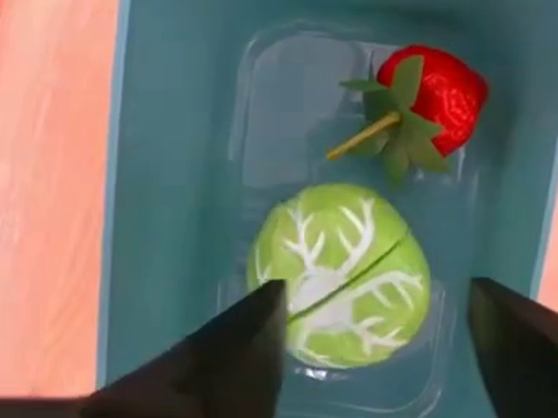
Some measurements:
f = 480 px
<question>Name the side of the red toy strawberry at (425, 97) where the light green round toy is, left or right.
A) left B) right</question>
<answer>A) left</answer>
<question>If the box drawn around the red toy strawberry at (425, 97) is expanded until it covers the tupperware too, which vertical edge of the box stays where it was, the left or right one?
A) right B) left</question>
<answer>A) right</answer>
